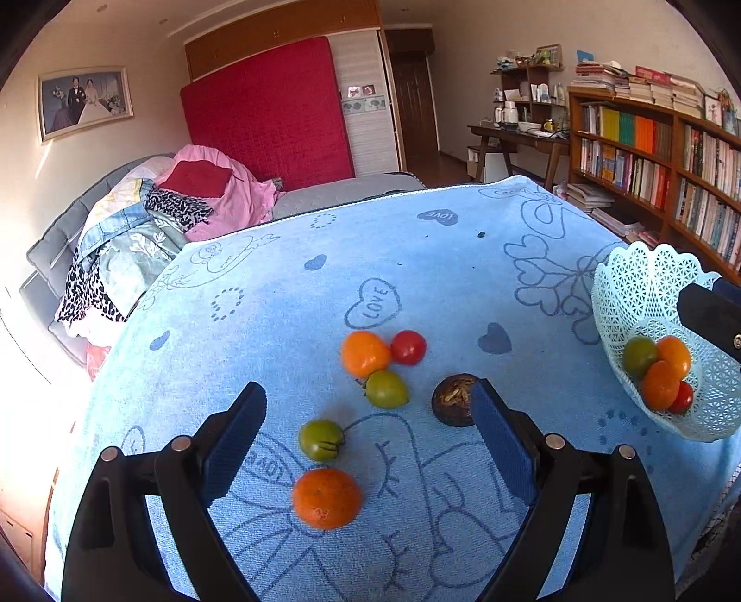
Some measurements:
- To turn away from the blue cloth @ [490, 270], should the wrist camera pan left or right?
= left
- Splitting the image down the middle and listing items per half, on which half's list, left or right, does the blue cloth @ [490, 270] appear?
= right
